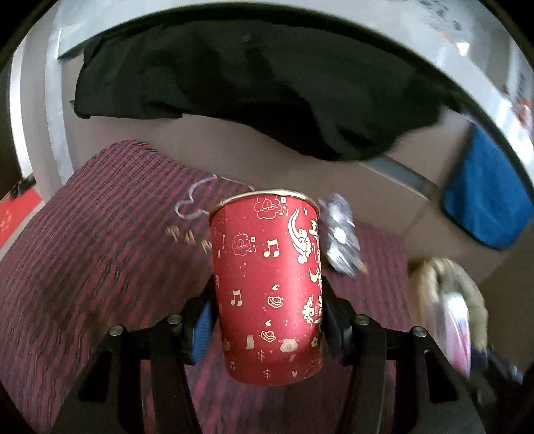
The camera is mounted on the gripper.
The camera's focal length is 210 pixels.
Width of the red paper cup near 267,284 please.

I'd estimate 5 centimeters.

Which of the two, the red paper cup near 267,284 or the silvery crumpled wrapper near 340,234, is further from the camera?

The silvery crumpled wrapper is deeper.

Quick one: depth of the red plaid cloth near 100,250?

Maybe 19 centimeters.

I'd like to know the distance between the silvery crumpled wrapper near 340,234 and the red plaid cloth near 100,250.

I get 30 centimeters.

